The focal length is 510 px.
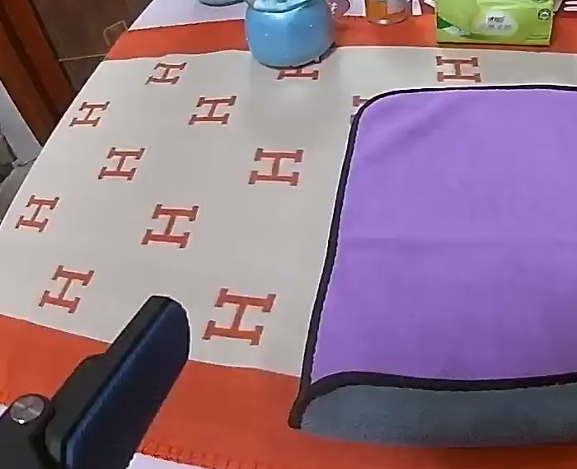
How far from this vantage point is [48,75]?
1294 millimetres

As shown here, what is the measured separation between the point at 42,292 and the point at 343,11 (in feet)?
1.599

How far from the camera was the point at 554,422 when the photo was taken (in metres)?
0.275

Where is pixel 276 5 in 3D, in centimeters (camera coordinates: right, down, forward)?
(-2.0, -24.1, 50.3)

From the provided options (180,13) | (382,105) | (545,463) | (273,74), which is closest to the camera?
(545,463)

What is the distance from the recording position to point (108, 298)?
42.2 cm

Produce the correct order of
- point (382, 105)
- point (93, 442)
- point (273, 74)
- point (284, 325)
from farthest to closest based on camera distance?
point (273, 74)
point (382, 105)
point (284, 325)
point (93, 442)

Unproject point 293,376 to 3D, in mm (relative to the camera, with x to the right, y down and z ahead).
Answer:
(0, 100, 349)

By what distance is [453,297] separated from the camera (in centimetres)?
35.0

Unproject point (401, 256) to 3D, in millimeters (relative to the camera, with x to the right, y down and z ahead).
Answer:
(85, 18, 379)

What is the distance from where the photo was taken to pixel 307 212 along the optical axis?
1.414 ft

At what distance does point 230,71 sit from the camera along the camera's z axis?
577 mm

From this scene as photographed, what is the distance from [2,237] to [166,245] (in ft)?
0.707

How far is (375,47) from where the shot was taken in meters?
0.549

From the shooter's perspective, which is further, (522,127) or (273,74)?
(273,74)

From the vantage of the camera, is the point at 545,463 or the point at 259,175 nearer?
the point at 545,463

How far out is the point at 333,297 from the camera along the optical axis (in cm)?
37.4

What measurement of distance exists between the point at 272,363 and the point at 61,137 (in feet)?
1.312

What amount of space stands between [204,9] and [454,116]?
0.428 meters

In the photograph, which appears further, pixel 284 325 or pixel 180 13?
pixel 180 13

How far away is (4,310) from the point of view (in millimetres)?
439

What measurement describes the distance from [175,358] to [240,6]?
26.04 inches

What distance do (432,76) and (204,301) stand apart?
32.5 cm
